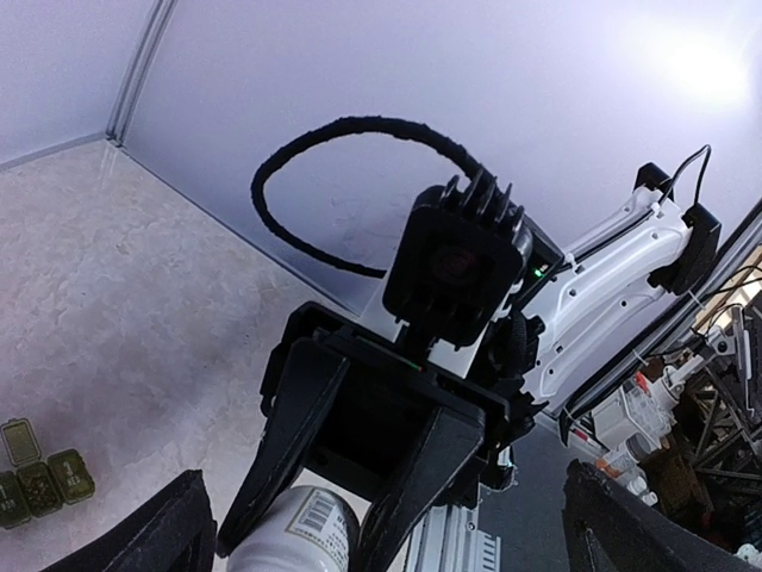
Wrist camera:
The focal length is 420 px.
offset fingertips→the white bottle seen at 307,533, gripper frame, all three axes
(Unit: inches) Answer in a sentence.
Travel 0.8 in to the left, 0.6 in down and 0.1 in back.
